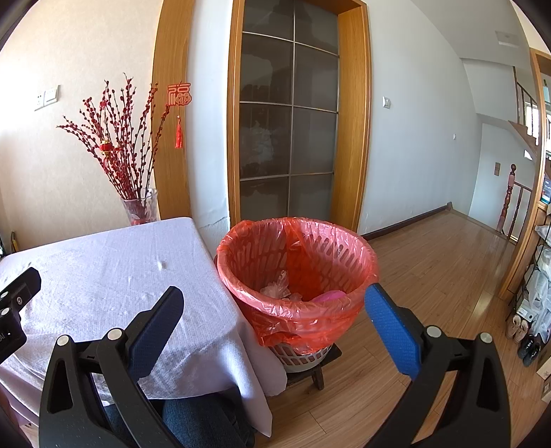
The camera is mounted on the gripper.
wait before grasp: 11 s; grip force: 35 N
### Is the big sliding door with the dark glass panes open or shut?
Partly open

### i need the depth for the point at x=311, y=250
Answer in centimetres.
50.6 cm

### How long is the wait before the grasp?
The wait before the grasp is 11 s.

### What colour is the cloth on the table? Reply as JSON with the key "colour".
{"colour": "light grey"}

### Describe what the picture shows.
A home interior with a cloth-covered table holding a vase of red-budded branches, a basket lined with a red plastic bag beside it, a tall wood-framed doorway and a wooden floor leading towards a staircase, with black gripper parts in the foreground.

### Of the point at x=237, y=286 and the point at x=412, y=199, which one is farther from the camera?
the point at x=412, y=199

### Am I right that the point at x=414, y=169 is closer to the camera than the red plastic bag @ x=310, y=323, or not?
no

